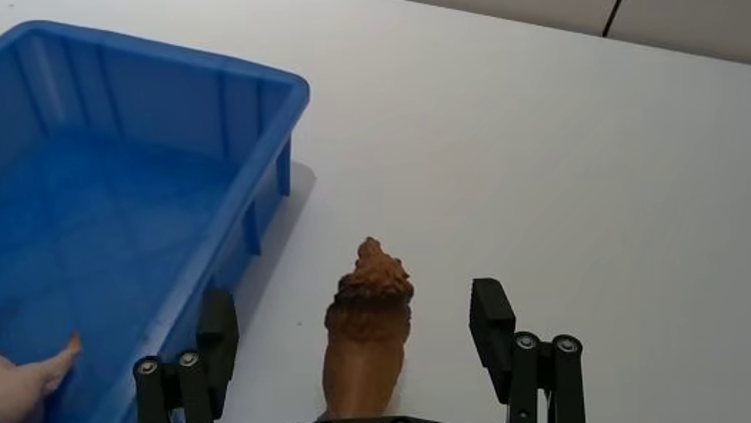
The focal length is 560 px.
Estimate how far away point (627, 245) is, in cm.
33.4
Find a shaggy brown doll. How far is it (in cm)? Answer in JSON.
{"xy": [370, 322], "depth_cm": 21.4}
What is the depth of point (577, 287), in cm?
30.9
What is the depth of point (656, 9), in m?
0.49
